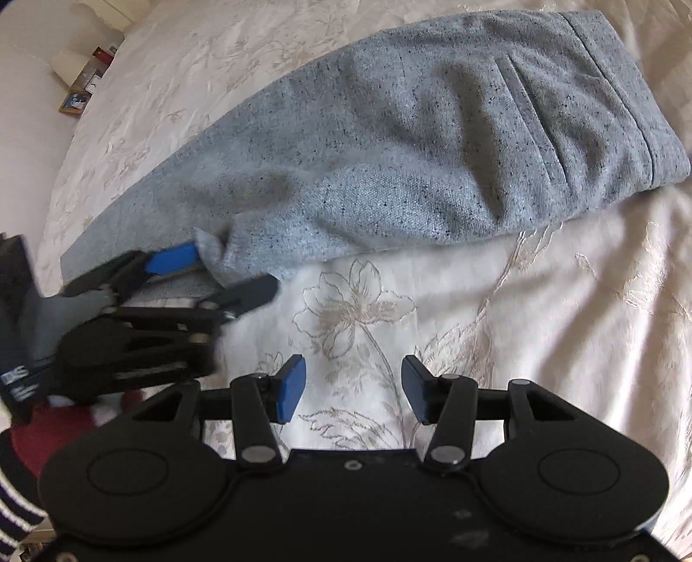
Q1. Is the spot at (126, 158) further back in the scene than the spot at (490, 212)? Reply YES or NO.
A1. YES

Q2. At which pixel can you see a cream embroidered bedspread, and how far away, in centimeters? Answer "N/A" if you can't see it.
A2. (519, 324), 17.1 centimeters

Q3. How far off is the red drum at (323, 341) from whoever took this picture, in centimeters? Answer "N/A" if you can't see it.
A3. N/A

